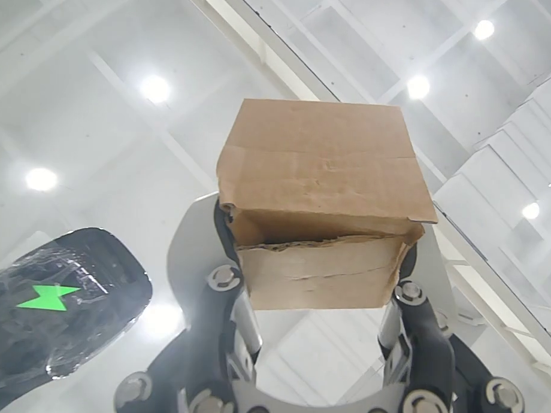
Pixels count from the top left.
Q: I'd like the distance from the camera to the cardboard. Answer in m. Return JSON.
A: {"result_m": 0.104}
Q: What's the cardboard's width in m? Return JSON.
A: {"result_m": 0.075}
